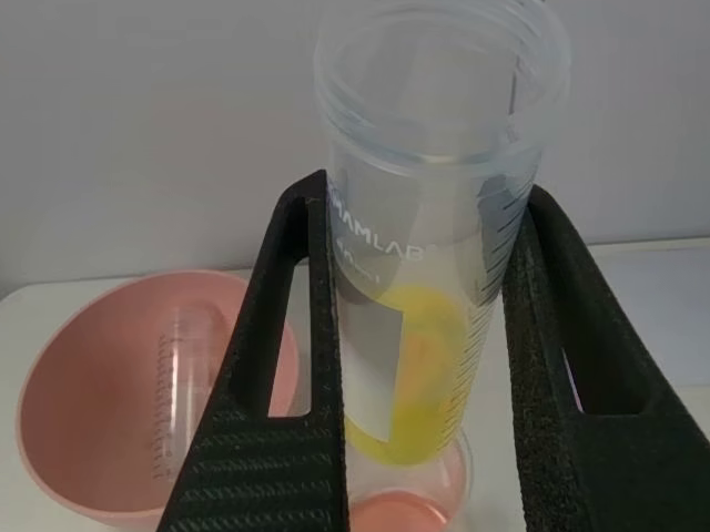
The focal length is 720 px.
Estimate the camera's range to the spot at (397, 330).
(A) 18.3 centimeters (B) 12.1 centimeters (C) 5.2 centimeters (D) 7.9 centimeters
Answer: (B)
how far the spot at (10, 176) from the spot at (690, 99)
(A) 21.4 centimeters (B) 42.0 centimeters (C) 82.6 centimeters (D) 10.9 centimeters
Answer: (B)
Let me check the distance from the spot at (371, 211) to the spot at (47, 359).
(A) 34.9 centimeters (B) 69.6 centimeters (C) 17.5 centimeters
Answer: (A)
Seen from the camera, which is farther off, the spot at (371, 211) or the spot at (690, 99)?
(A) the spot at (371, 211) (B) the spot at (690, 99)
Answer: (B)
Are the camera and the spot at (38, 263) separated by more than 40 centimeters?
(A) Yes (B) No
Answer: (A)
